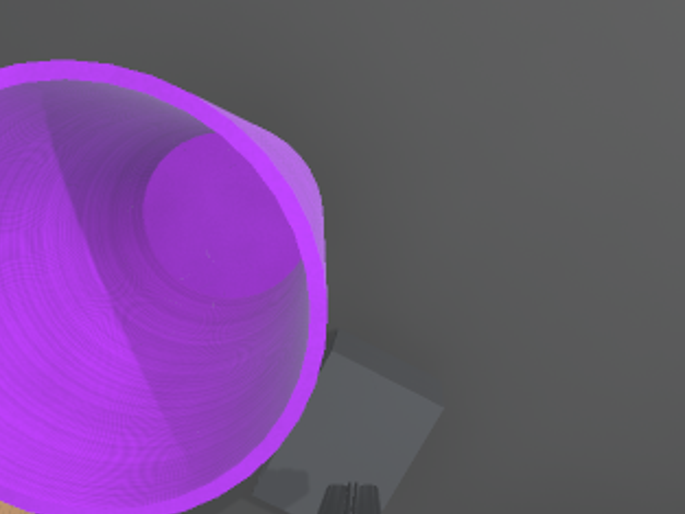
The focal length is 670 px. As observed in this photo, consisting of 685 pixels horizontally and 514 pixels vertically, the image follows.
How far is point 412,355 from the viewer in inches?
8.62

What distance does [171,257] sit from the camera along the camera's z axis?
214 millimetres

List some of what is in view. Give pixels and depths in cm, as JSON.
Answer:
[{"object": "cup", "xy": [88, 289], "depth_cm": 18.1}, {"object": "block", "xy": [353, 427], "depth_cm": 20.4}]

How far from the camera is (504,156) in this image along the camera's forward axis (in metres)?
0.202

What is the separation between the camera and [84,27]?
0.673ft

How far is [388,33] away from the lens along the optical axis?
0.646ft

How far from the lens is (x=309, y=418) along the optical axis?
0.205 metres

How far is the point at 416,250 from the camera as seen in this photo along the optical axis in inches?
8.30
